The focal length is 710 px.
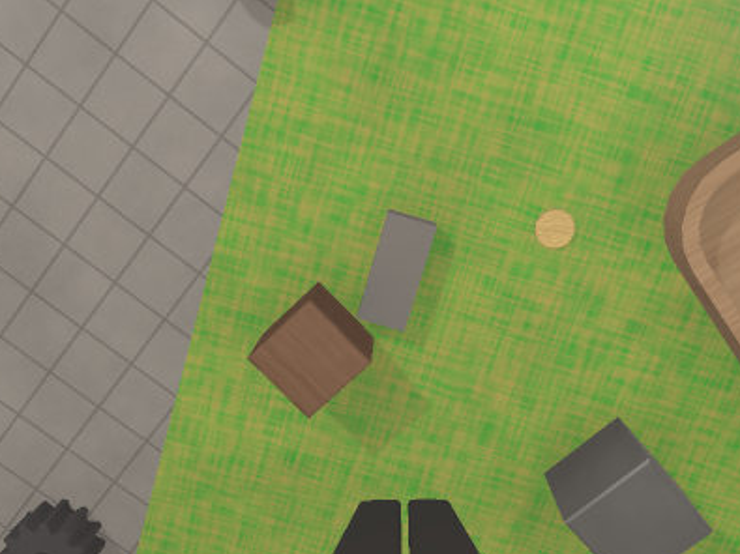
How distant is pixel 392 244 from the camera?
1.048 feet

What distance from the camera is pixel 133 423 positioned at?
0.358m

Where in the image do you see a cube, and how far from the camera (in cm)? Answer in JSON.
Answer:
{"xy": [313, 350], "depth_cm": 30.6}

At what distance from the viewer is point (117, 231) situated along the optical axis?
337 millimetres

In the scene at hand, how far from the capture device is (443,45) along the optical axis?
31.3 centimetres

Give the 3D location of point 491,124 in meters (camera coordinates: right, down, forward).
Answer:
(0.055, -0.068, 0.319)

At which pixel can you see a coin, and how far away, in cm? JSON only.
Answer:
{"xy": [555, 229], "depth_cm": 32.6}

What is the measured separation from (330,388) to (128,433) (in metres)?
0.120

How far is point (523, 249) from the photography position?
1.085ft

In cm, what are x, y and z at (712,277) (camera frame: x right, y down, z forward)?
(14.9, 0.0, 30.8)

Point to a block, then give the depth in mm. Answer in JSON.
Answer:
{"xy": [396, 270], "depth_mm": 322}

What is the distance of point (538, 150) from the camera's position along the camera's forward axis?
1.053ft

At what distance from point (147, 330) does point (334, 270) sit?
0.097 meters

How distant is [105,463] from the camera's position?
0.363 m

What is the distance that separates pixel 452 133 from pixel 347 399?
0.137 meters

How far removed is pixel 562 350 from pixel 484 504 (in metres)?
0.089

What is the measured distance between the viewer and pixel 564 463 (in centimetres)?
34.7

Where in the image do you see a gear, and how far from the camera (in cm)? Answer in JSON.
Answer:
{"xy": [51, 551], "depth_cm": 35.0}
